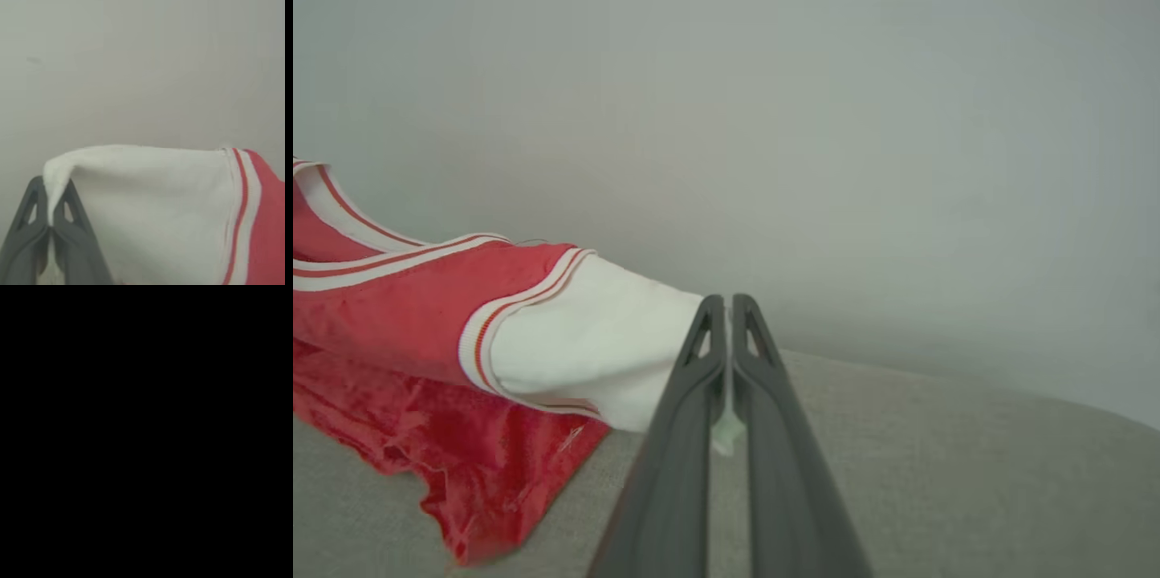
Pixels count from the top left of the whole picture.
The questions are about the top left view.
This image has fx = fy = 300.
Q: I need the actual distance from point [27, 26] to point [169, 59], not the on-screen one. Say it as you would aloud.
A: fifteen centimetres
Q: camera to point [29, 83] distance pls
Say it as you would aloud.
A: thirty-one centimetres
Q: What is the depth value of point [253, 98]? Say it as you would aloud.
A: thirty-eight centimetres
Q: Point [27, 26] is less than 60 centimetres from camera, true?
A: yes
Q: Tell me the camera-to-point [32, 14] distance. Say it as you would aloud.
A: twenty-nine centimetres
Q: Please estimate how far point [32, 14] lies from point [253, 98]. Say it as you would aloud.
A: twenty-six centimetres
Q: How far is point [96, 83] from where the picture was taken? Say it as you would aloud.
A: thirty-three centimetres
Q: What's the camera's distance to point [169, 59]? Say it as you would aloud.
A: thirty-four centimetres
